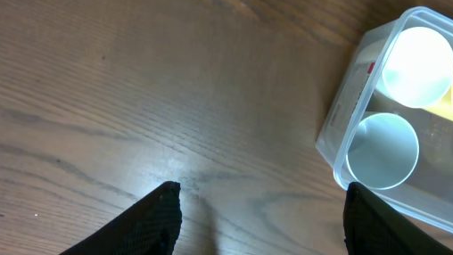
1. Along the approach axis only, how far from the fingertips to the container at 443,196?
Roughly 0.224m.
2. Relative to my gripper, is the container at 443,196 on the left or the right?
Right.
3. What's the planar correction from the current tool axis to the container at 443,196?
0.257m to the right, 0.228m down.
